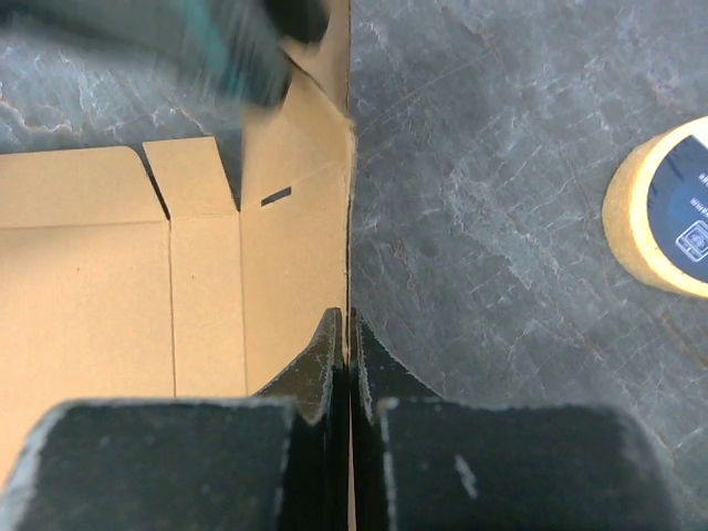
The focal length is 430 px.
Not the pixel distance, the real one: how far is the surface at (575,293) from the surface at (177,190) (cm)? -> Around 28.6 cm, point to point.
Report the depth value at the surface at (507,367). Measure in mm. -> 299 mm, roughly.
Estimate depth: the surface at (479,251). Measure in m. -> The surface at (479,251) sits about 0.300 m away.
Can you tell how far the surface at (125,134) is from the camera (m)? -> Around 0.335 m.
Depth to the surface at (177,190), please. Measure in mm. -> It's 308 mm away.
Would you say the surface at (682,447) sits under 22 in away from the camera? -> yes
